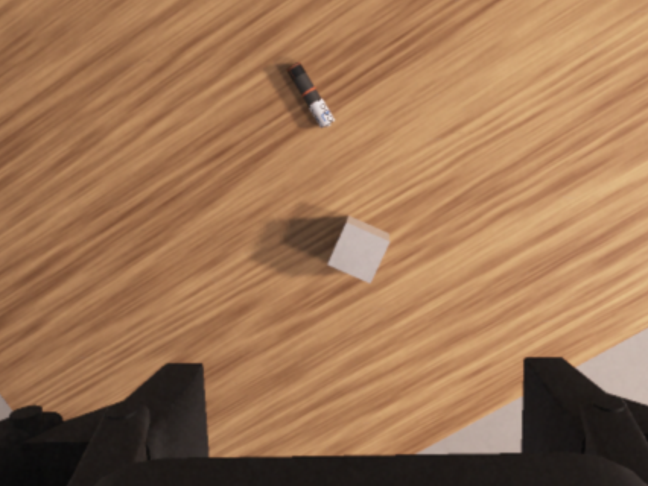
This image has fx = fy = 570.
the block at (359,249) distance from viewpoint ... 367 mm
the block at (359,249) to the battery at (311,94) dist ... 106 mm
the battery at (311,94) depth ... 370 mm
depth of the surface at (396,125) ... 379 mm
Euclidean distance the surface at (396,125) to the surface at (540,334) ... 179 mm
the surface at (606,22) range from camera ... 355 mm
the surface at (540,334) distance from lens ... 398 mm
